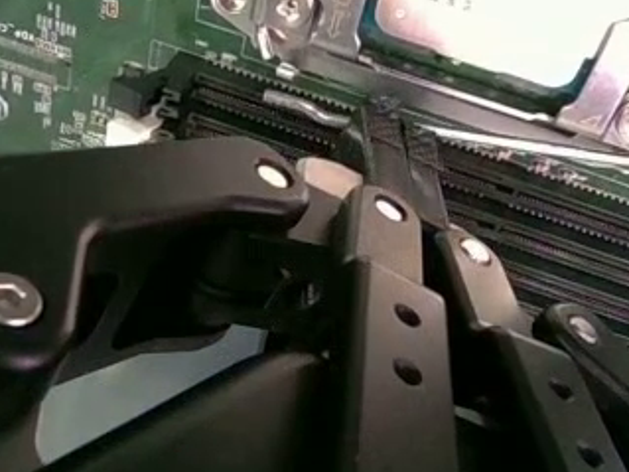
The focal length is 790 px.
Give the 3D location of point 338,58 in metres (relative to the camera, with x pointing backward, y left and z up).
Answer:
(-0.152, -0.005, 0.035)

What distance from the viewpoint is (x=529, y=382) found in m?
0.092

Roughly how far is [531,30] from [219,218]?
0.230 ft

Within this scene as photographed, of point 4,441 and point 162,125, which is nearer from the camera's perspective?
point 4,441

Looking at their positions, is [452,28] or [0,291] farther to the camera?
[452,28]

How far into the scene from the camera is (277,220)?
4.21 inches

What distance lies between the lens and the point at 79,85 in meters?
0.175

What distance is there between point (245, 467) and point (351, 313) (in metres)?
0.024

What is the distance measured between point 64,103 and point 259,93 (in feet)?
0.163

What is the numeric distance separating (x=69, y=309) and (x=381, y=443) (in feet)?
0.103

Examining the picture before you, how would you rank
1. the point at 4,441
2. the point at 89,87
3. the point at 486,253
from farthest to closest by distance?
the point at 89,87, the point at 486,253, the point at 4,441

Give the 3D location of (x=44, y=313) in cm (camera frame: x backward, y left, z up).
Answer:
(-7.2, 2.5, -0.7)

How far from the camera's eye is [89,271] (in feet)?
0.283

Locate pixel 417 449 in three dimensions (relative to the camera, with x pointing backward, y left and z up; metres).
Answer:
(-0.073, -0.010, -0.020)

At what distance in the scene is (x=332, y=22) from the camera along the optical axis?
145 mm

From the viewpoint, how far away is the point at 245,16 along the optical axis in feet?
0.505

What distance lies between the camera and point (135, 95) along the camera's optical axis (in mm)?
152

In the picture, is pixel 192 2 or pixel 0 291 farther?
pixel 192 2

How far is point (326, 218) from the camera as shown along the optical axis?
0.383ft

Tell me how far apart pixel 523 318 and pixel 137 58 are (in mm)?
99

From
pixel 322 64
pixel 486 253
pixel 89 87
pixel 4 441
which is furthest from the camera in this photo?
pixel 89 87

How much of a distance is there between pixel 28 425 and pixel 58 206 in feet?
0.078

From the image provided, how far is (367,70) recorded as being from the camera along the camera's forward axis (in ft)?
0.496
